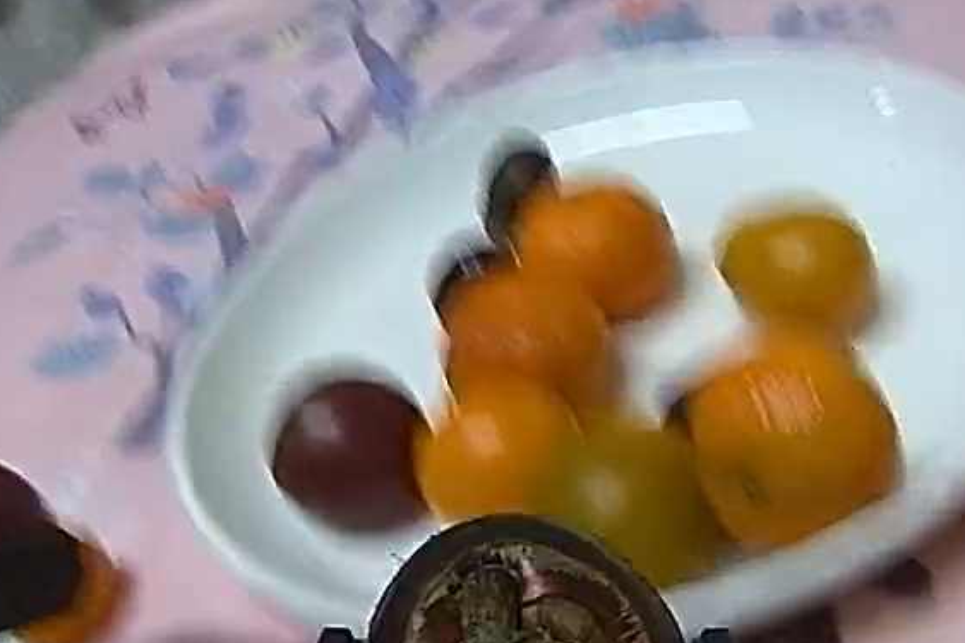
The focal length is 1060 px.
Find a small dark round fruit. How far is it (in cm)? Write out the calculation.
Pixel: (347, 451)
Edge pixels: (347, 379), (347, 528)
Size in pixels = 528 − 379 = 149 px
True size ≈ 3.7 cm
Depth = focal length × true size / size in pixels = 1060 × 3.7 / 149 = 26.3 cm
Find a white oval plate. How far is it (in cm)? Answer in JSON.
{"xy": [955, 196], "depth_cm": 29.0}
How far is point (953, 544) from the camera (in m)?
0.218
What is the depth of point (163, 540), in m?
0.306
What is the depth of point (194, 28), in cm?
70.6
